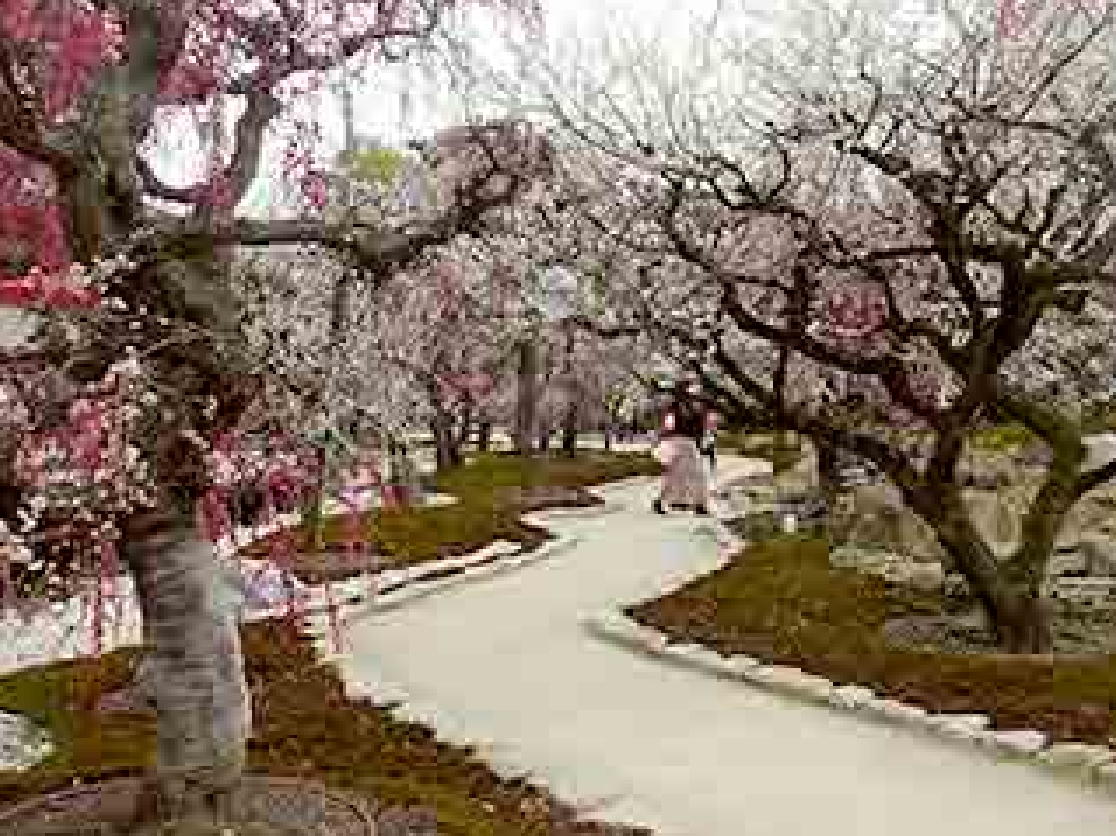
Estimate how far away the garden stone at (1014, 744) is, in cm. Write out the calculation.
Edges: (979, 740), (1048, 740)
Real size ~ 31.6 cm
Apparent size = 1048 - 979 = 69 px
Focal length ~ 1330 px
Distance from the camera = focal length * real size / apparent size = 1330 * 31.6 / 69 = 609.1 cm
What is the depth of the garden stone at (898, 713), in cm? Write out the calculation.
Edges: (861, 701), (926, 719)
Real size ~ 34.6 cm
Apparent size = sqrt((926 - 861)**2 + (719 - 701)**2) = 67 px
Distance from the camera = focal length * real size / apparent size = 1330 * 34.6 / 67 = 686.8 cm
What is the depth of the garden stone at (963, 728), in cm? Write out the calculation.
Edges: (929, 721), (990, 721)
Real size ~ 29.8 cm
Apparent size = 990 - 929 = 61 px
Distance from the camera = focal length * real size / apparent size = 1330 * 29.8 / 61 = 649.7 cm
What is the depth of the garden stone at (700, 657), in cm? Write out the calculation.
Edges: (662, 647), (731, 664)
Real size ~ 44.8 cm
Apparent size = sqrt((731 - 662)**2 + (664 - 647)**2) = 71 px
Distance from the camera = focal length * real size / apparent size = 1330 * 44.8 / 71 = 839.2 cm
